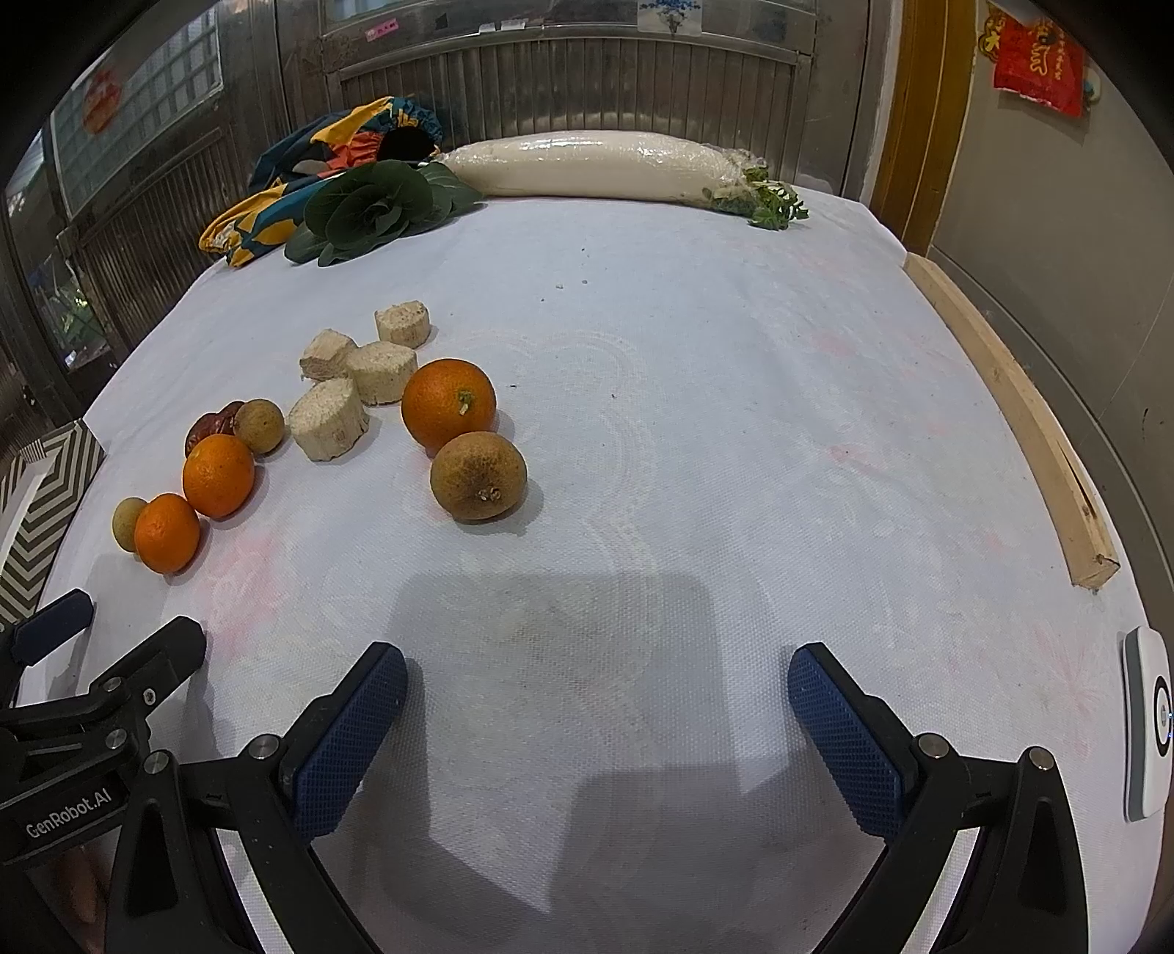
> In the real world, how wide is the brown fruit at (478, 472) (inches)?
1.1 inches
